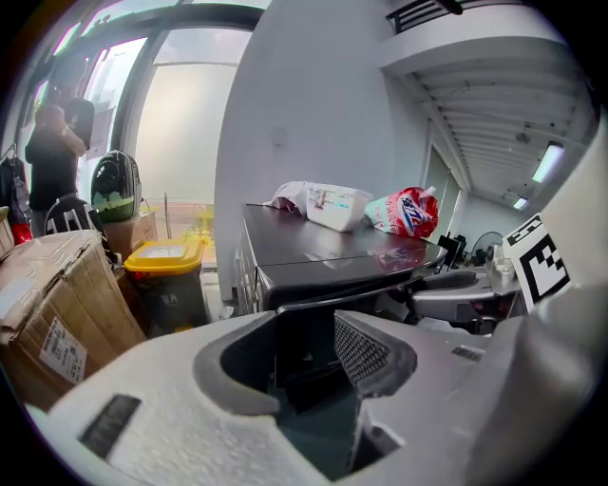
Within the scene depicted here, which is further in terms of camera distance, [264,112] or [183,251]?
[264,112]

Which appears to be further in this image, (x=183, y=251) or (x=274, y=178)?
(x=274, y=178)

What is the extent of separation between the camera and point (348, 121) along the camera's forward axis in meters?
0.917

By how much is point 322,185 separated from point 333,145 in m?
0.897

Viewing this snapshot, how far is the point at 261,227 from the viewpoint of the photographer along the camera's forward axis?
0.802ft

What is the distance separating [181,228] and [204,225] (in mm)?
201

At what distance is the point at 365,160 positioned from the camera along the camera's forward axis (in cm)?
111.5

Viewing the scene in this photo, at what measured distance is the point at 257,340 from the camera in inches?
3.21

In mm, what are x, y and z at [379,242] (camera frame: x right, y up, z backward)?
(164, -2, -288)

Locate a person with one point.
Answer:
(52, 152)

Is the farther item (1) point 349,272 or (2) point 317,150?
(2) point 317,150

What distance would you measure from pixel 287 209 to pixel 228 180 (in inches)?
22.20

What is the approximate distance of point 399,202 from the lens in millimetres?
414

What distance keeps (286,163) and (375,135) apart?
3.025 feet

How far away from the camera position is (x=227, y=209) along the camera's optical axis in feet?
2.709

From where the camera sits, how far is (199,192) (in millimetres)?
941

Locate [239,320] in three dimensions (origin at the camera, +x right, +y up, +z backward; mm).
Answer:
(-44, -55, -88)

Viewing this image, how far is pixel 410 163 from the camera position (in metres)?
1.390
